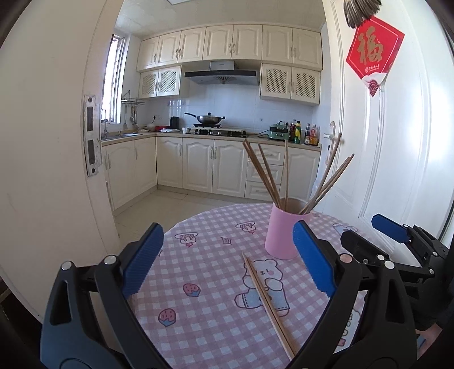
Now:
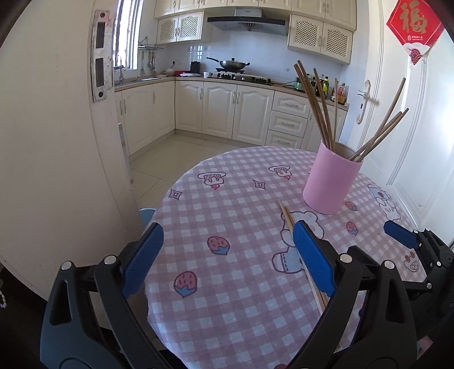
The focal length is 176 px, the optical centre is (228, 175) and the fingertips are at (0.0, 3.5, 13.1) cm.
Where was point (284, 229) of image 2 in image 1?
[245, 275]
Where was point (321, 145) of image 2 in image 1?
[273, 204]
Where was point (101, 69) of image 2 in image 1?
[92, 149]
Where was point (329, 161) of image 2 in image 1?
[280, 217]
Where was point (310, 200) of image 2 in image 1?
[270, 250]
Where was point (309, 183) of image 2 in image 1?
[268, 236]
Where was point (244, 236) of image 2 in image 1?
[212, 282]
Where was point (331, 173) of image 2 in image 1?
[284, 227]
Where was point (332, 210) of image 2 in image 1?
[291, 255]
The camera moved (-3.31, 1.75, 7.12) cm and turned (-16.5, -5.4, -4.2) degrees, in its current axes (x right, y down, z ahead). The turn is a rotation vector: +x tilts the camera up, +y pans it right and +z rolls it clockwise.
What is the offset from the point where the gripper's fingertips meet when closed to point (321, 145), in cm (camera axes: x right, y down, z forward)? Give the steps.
In image 1: (273, 204)
Lens distortion: too large to triangulate
Depth by eye: about 24.9 cm
Right of the camera: about 14.7 cm
Down from the camera: about -4.6 cm
Offset = (right, down, depth) - fingertips = (14.7, -4.6, 24.9) - (0.0, 3.5, 13.1) = (14.7, -8.1, 11.8) cm
Between the fingers? no
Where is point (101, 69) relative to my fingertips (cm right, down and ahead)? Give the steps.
In image 1: (92, 149)
Lens distortion: too large to triangulate
Depth by eye: about 16.2 cm
Right of the camera: about -17.7 cm
Down from the camera: about -14.8 cm
Offset = (right, down, depth) - fingertips = (-17.7, -14.8, 16.2) - (0.0, 3.5, 13.1) = (-17.7, -18.3, 3.1) cm
Between the fingers? no
